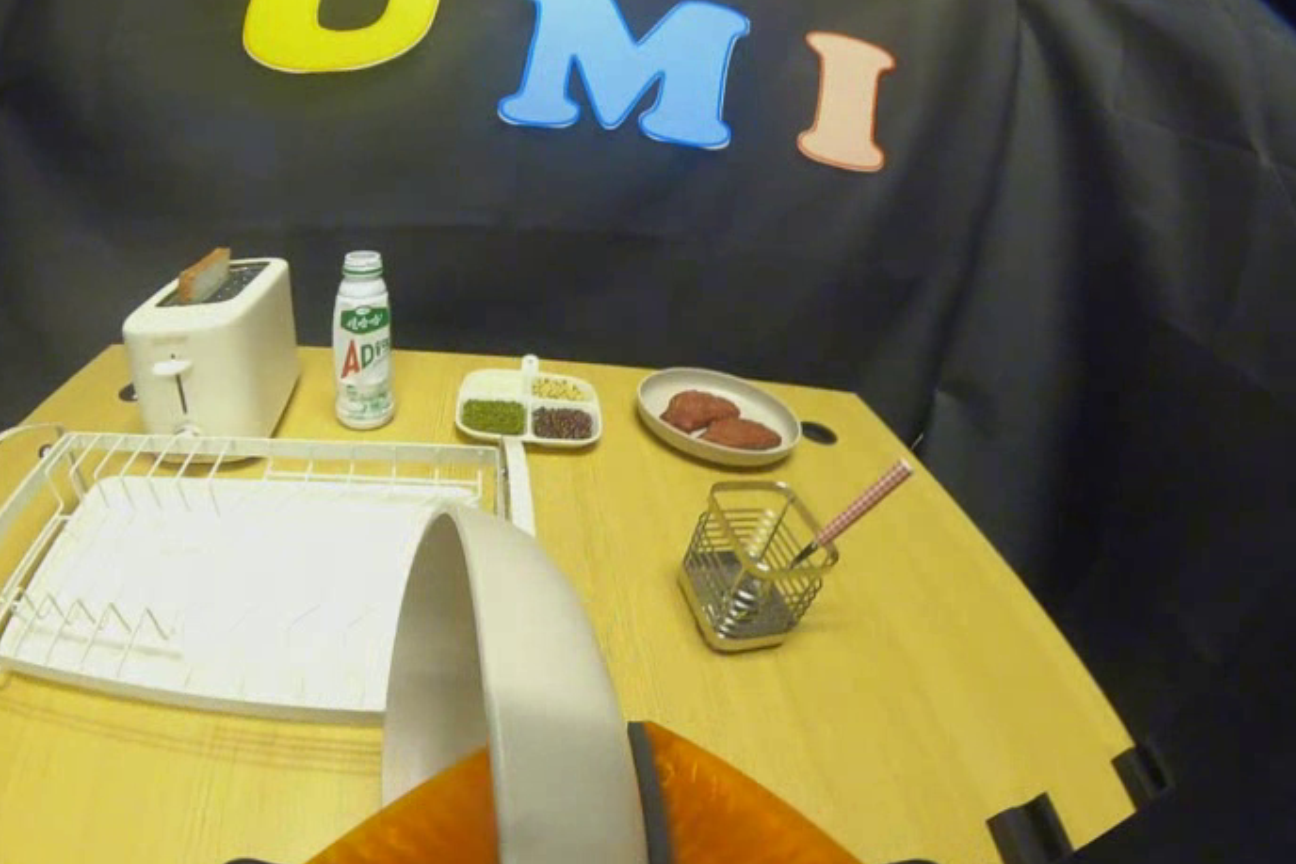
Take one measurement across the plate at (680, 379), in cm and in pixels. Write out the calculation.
Actual span ≈ 19.1 cm
Edge pixels: (638, 397), (799, 437)
Span in the image = sqrt((799 - 638)^2 + (437 - 397)^2) = 166 px
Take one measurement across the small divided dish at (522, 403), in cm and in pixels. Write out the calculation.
Actual span ≈ 15.9 cm
Edge pixels: (458, 390), (599, 408)
Span in the image = sqrt((599 - 458)^2 + (408 - 390)^2) = 142 px
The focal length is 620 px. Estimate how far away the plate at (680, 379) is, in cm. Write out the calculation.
Depth = focal length * actual span / span in the image = 620 * 19.1 / 166 = 71.3 cm
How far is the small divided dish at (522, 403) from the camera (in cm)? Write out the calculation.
Depth = focal length * actual span / span in the image = 620 * 15.9 / 142 = 69.4 cm
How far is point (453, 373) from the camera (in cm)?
73.9
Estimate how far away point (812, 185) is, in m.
0.840
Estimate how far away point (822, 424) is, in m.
0.720
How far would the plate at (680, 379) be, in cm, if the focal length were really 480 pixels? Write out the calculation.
Depth = focal length * actual span / span in the image = 480 * 19.1 / 166 = 55.2 cm
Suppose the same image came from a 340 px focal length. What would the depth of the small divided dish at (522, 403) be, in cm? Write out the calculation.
Depth = focal length * actual span / span in the image = 340 * 15.9 / 142 = 38.1 cm
